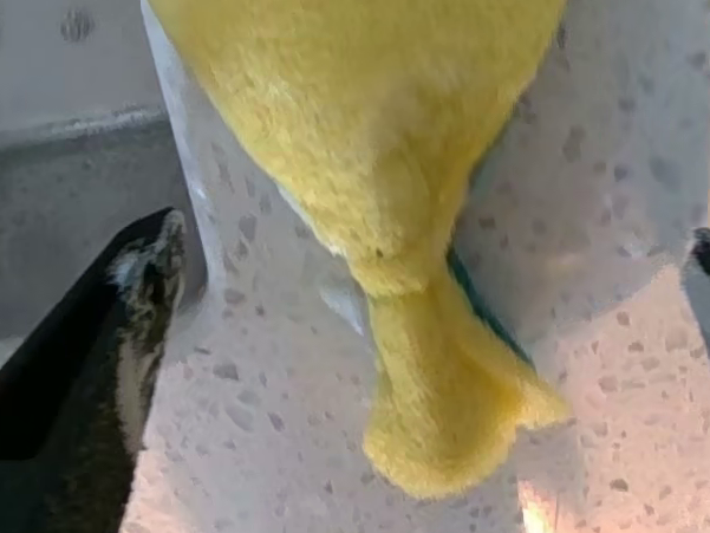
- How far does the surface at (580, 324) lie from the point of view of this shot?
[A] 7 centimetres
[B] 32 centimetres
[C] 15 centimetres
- [C] 15 centimetres
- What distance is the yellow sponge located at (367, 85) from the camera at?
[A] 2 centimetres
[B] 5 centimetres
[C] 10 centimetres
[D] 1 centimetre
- [C] 10 centimetres
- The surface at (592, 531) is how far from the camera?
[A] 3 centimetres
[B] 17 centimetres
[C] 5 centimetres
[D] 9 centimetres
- [B] 17 centimetres
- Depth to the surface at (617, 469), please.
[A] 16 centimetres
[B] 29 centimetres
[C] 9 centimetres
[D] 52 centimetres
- [A] 16 centimetres
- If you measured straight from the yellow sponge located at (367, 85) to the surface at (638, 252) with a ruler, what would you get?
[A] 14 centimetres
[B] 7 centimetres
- [B] 7 centimetres
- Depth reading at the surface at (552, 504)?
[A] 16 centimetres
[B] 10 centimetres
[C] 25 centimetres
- [A] 16 centimetres
